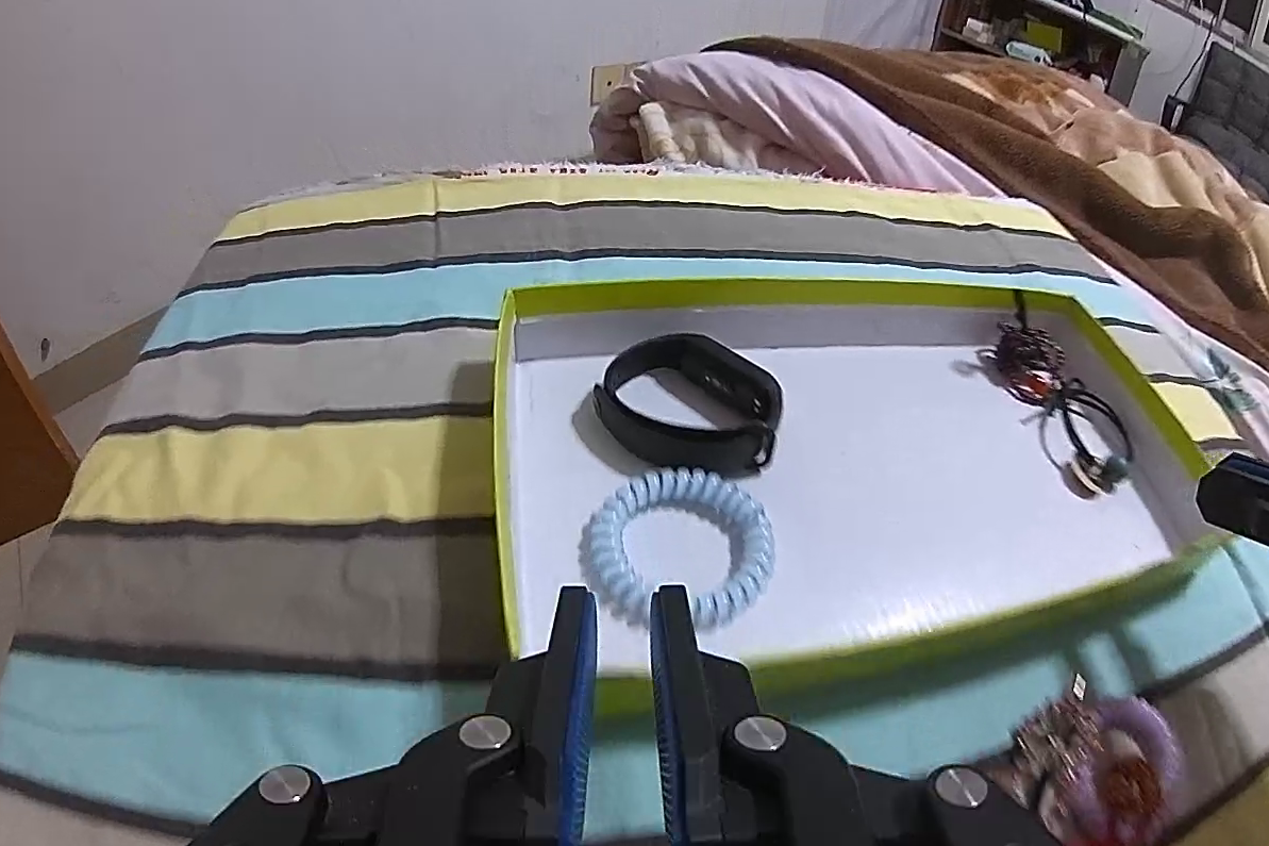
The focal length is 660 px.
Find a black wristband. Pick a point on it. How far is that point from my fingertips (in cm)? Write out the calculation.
Where the fingertips would meet: at (628, 606), depth ≈ 13.1 cm
Black wristband: at (704, 361), depth ≈ 23.9 cm
Forward = object depth - fingertip depth = 23.9 - 13.1 = 10.8 cm
Right of the fingertips ≈ 2.8 cm
Down from the fingertips ≈ -6.2 cm
Straight-line distance = √(forward² + right² + down²) = √(10.8² + 2.8² + (-6.2)²) = 12.8 cm
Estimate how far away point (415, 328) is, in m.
0.268
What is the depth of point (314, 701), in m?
0.154
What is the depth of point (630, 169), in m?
0.390
